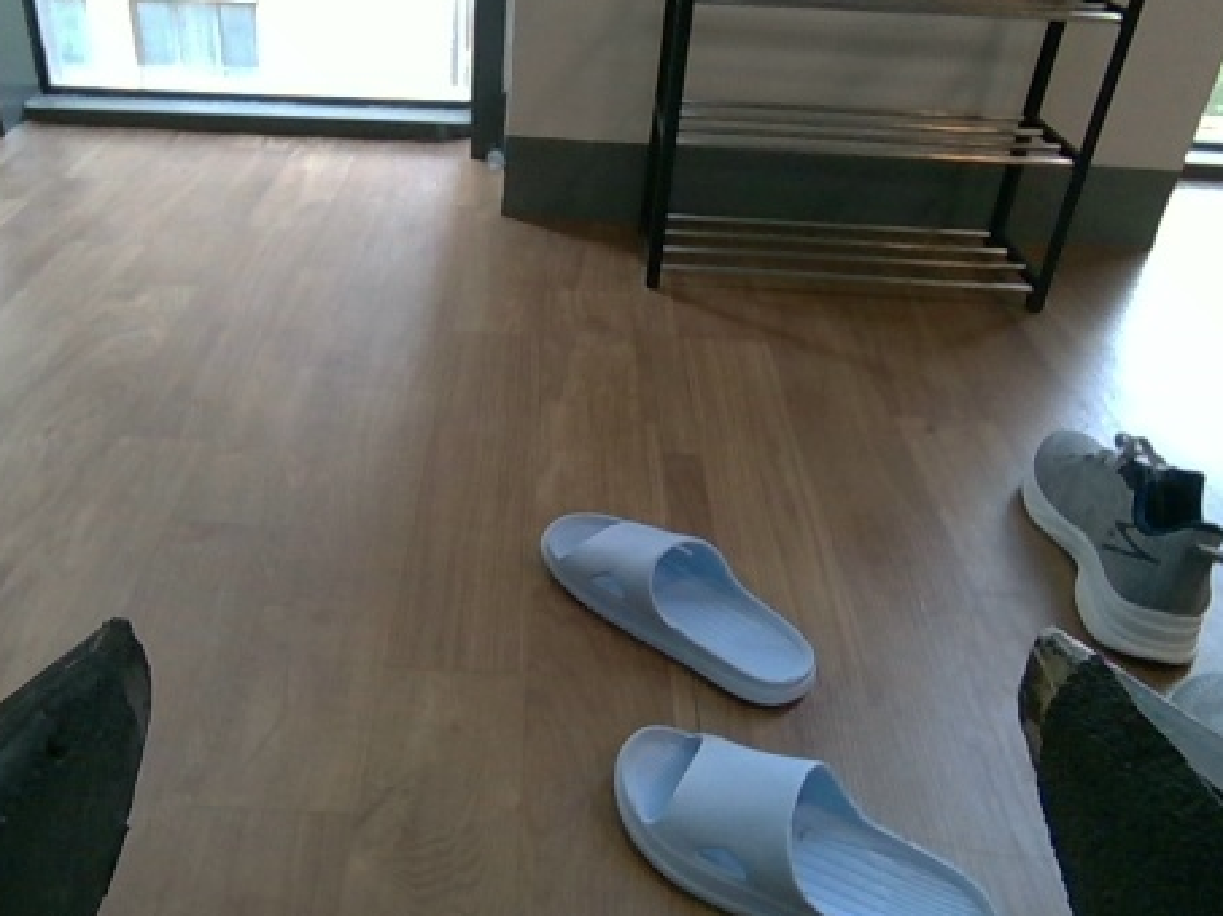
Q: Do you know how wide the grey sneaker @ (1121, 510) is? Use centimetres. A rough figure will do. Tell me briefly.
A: The real-world width of the grey sneaker @ (1121, 510) is close to 13 cm.
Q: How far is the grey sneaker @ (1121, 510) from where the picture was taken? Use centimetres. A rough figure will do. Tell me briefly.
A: In this image, the depth of the grey sneaker @ (1121, 510) is roughly 80 cm.
